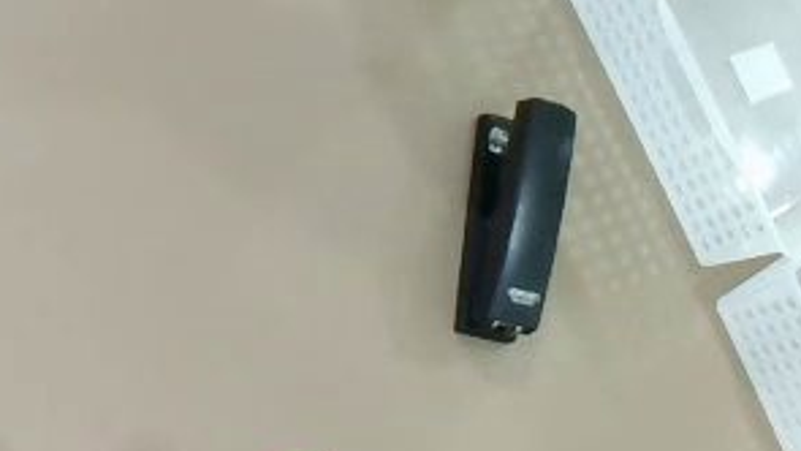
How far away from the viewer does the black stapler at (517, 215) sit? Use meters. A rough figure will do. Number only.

0.46

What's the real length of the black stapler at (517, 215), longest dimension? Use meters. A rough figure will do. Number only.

0.12

